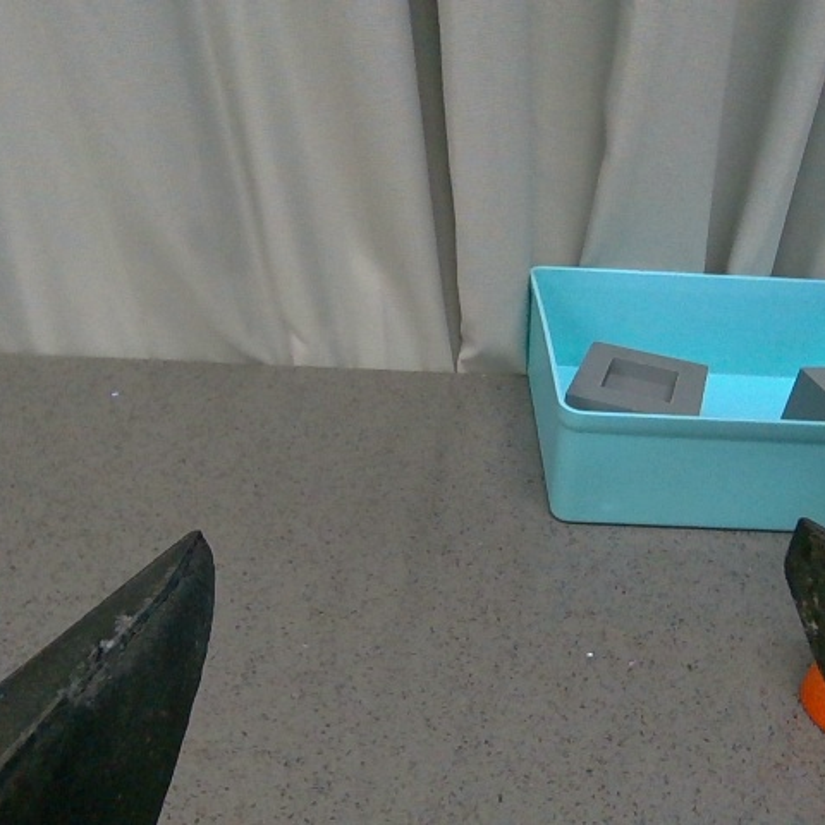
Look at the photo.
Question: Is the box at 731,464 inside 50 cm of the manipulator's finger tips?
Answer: Yes.

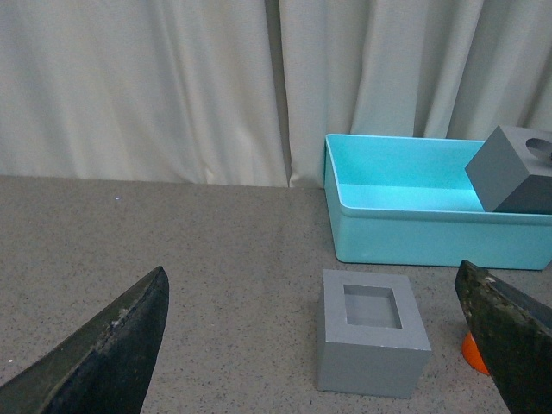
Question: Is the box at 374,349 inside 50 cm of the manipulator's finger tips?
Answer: Yes.

